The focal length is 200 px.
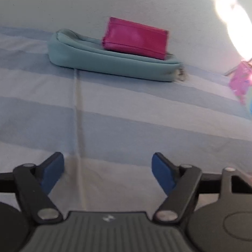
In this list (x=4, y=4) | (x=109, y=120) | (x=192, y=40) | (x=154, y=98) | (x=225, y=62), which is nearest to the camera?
(x=109, y=120)

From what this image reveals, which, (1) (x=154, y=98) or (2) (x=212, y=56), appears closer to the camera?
(1) (x=154, y=98)

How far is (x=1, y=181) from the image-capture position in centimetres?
8.1

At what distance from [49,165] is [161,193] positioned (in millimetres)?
105

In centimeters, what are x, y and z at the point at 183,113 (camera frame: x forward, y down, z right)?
(27.5, -1.7, 8.1)

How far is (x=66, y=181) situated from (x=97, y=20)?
0.338 metres

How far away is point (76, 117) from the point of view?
207 mm

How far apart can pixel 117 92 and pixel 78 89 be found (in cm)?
5.3

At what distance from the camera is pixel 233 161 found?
0.232 meters

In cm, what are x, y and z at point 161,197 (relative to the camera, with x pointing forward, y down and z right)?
(16.9, 6.4, 3.2)

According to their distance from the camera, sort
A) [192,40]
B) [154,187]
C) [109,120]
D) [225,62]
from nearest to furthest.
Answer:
1. [154,187]
2. [109,120]
3. [192,40]
4. [225,62]

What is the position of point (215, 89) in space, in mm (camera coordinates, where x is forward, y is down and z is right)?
(379, -71, 185)

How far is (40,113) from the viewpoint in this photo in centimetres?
19.5

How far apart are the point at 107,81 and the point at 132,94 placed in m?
0.040

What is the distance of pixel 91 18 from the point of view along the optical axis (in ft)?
1.192

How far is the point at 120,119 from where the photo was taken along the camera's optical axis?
227 millimetres

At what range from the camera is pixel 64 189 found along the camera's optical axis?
14.7 cm

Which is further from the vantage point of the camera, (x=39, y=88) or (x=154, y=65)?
(x=154, y=65)

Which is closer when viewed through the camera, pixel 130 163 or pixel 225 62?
pixel 130 163

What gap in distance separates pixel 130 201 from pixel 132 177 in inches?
0.97

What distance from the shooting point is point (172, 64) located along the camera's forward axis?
308 millimetres

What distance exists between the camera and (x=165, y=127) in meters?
0.240

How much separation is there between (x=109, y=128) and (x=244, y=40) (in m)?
0.447
